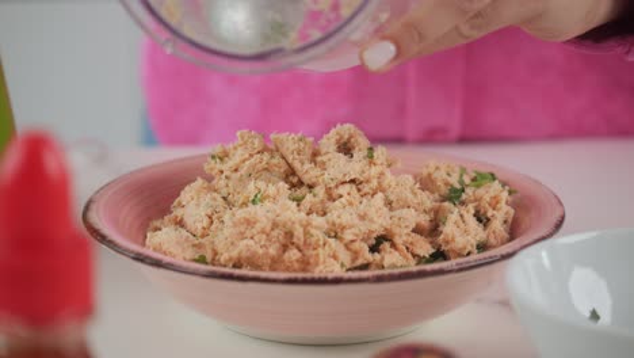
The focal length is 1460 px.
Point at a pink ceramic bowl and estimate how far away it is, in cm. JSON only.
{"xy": [308, 292], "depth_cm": 60.3}
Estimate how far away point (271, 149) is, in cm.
73.0
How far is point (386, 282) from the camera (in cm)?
60.2
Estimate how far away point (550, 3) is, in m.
0.797
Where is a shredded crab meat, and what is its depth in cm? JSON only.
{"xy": [329, 209], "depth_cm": 67.3}
